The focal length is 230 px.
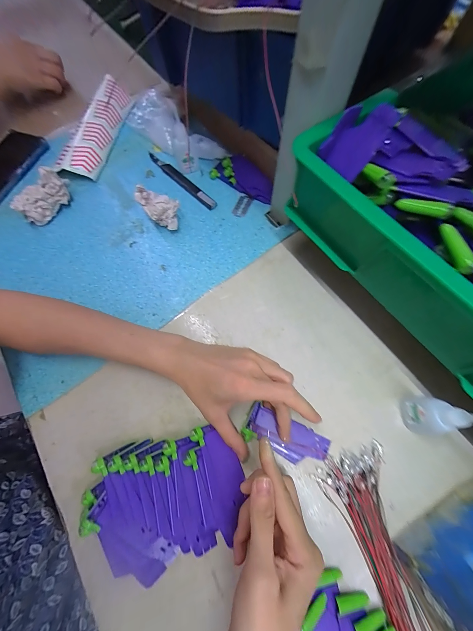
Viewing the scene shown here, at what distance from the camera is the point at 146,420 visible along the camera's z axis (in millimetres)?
264

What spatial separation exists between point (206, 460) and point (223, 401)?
0.07 meters

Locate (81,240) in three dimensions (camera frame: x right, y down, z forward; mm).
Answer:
(-231, -112, 346)

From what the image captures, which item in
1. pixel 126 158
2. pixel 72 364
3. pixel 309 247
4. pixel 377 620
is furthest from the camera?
pixel 126 158

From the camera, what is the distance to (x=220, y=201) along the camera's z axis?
0.36 meters

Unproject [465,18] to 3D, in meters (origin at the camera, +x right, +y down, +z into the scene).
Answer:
(0.341, -0.442, 0.346)

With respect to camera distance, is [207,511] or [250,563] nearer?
[250,563]

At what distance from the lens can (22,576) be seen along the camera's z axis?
24.9 centimetres

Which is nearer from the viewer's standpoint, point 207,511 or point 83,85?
point 207,511

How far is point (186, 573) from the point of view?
0.719 feet

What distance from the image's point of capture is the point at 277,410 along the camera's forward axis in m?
0.23

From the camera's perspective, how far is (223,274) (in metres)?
0.32

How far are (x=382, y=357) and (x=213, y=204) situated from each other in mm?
311

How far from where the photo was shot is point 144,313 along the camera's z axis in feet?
1.00

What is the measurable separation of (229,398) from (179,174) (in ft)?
1.17

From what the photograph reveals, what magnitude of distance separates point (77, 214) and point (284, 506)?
1.519 feet

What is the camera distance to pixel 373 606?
8.08 inches

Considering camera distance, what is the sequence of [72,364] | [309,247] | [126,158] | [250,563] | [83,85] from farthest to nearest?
[83,85] > [126,158] > [309,247] > [72,364] > [250,563]

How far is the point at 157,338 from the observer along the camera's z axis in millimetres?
257

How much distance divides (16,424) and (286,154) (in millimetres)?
578

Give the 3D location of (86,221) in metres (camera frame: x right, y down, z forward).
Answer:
(-0.233, -0.146, 0.360)

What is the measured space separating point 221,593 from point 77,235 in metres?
0.46

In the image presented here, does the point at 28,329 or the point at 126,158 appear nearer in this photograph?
the point at 28,329
